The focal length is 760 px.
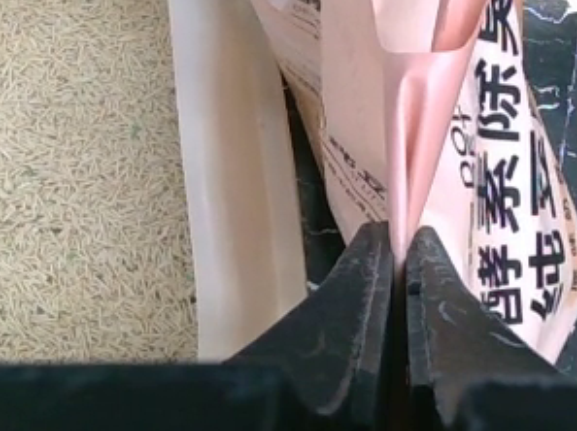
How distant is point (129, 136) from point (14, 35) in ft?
0.271

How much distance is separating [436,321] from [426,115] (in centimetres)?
4.8

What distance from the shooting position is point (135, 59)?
0.419m

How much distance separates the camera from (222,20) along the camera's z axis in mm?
308

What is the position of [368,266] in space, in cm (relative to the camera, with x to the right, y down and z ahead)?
(1.2, 0.8, 11.7)

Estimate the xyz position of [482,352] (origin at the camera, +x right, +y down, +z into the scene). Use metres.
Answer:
(0.022, 0.015, 0.085)

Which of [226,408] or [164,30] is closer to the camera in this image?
[226,408]

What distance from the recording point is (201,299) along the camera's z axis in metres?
0.268

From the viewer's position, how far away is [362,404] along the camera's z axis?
70 mm

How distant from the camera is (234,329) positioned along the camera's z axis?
26.9 centimetres

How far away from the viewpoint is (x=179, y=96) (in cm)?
27.9

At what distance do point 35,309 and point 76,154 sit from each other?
7.9 centimetres

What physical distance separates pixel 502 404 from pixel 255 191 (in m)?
0.275

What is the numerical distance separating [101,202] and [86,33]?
0.093 meters

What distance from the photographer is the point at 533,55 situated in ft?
1.377

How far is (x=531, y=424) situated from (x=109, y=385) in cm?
1.9

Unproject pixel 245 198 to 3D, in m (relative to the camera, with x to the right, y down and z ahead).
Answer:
(-0.015, -0.007, 0.294)

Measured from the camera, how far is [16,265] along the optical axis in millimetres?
398

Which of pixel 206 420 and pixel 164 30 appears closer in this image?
pixel 206 420

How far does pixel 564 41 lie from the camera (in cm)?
42.0
